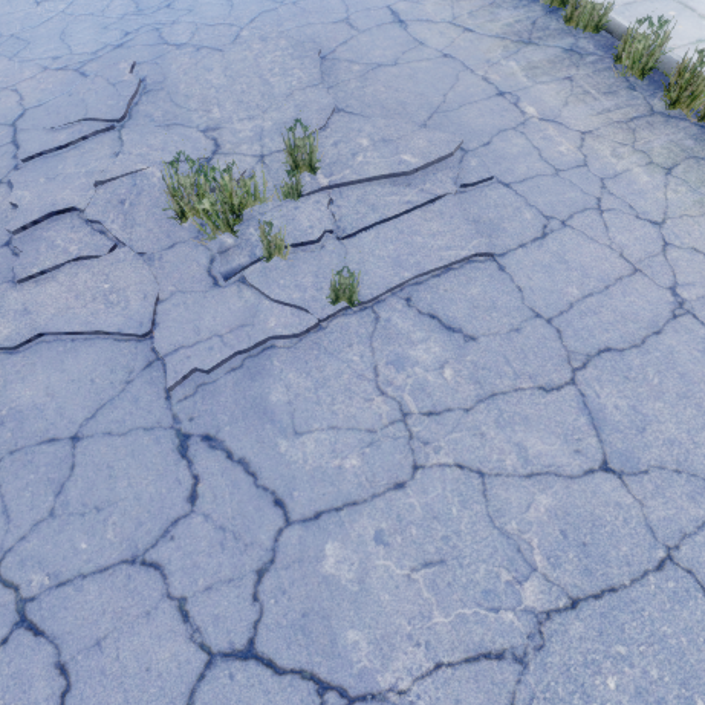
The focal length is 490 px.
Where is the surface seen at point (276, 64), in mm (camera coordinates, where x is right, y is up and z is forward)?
(-774, 2849, 4906)

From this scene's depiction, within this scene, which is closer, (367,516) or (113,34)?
(367,516)

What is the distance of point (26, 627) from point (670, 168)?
5169 millimetres

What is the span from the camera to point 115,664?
2112 mm

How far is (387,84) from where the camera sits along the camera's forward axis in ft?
15.7

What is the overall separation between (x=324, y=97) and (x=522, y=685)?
4.65m

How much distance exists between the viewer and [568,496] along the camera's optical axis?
2.53m

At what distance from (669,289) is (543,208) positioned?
1029 millimetres

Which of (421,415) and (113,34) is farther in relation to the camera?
(113,34)

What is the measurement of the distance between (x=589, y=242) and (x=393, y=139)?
1.78 meters

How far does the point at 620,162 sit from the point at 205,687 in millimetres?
4514

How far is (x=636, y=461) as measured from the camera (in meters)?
2.64

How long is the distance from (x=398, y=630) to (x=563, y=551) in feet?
2.90

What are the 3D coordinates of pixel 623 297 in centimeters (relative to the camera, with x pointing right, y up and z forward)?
(174, 35, 327)

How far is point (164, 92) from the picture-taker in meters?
4.78

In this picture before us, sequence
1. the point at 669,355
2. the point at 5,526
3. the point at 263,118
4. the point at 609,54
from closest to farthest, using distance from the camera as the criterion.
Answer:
the point at 5,526
the point at 669,355
the point at 263,118
the point at 609,54

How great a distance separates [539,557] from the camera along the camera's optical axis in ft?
7.76

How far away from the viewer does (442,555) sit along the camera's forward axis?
2.37 meters

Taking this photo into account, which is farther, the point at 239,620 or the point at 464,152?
the point at 464,152

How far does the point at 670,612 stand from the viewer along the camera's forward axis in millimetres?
2235

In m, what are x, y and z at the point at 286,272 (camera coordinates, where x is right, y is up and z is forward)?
(-0.46, 0.55, 3.38)

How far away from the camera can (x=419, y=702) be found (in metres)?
2.04

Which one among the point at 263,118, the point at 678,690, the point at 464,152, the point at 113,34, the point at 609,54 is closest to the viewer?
the point at 678,690
